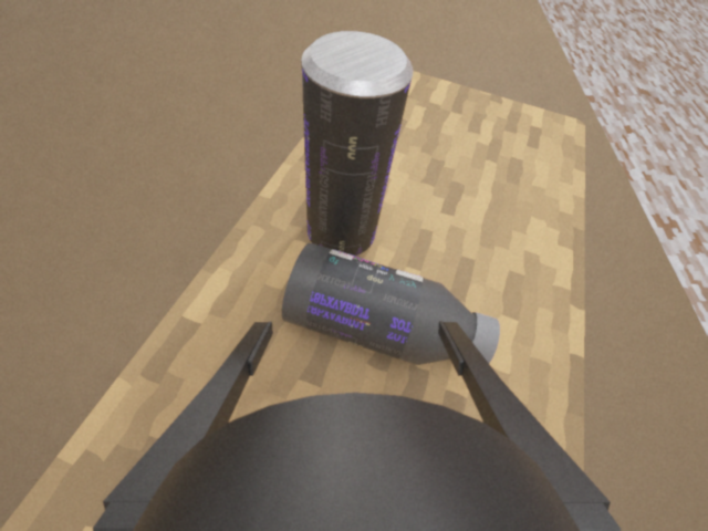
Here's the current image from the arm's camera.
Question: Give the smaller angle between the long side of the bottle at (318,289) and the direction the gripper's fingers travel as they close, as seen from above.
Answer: About 17 deg.

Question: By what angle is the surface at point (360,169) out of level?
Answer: About 90 deg.

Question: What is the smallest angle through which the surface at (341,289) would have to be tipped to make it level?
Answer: About 20 deg.

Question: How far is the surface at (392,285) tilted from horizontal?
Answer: About 5 deg.

